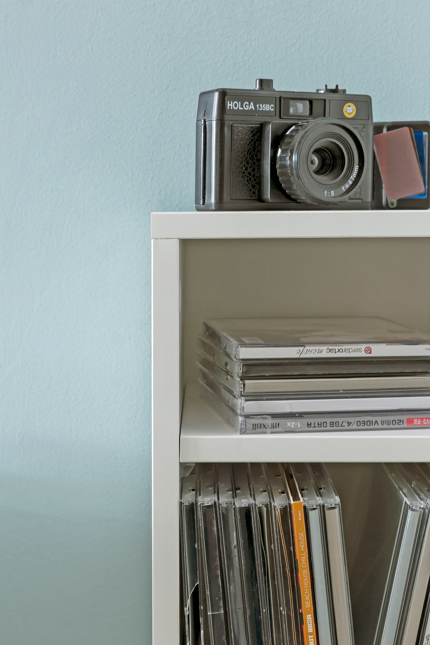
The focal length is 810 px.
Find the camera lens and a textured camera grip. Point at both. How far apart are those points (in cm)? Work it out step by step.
Camera lens: pixel (321, 161), depth: about 50.9 cm
Textured camera grip: pixel (245, 161), depth: about 51.4 cm
Gap across the image: about 4.7 cm
Depth gap = 51.4 - 50.9 = 0.5 cm
Straight-line distance = sqrt(gap across the image^2 + depth gap^2) = sqrt(4.7^2 + 0.5^2) = 4.7 cm
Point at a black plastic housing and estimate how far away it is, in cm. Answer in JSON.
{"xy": [259, 143], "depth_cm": 51.4}
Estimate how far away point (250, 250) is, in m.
0.643
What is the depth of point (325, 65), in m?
0.639
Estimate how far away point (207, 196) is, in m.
0.516
